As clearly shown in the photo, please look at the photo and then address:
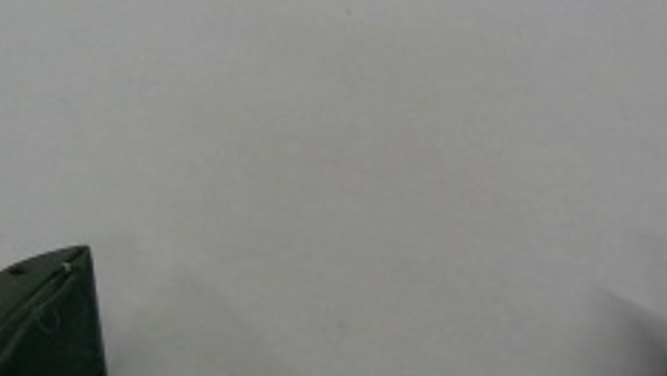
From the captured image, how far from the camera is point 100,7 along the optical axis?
0.461ft

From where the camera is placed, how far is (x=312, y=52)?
133mm

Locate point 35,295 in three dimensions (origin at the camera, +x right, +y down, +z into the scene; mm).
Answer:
(-35, 13, 71)

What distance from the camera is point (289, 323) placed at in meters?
0.102

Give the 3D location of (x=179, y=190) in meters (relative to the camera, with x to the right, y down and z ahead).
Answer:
(-0.029, 0.001, 0.116)

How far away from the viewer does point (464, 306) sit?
104mm

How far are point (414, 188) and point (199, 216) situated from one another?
40 mm

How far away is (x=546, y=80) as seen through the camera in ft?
0.424

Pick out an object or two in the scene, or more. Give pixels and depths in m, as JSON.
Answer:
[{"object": "pale grey worktop", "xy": [343, 80], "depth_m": 0.129}]

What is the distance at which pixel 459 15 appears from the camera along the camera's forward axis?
0.456 feet

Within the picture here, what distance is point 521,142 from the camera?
12.1cm

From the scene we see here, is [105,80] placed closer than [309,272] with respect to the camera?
No

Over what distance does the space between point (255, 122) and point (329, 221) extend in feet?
0.087

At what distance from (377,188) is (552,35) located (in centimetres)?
5.5

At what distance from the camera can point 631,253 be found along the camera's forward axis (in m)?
0.109

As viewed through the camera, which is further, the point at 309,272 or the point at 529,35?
the point at 529,35
